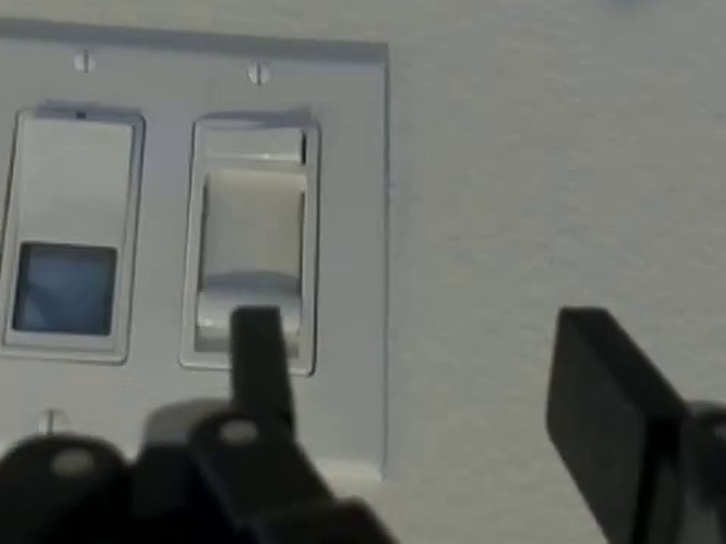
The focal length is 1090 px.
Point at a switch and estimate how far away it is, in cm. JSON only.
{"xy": [258, 154], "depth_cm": 28.0}
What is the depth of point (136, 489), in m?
0.121
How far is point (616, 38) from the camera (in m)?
0.307
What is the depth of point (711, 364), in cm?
28.0
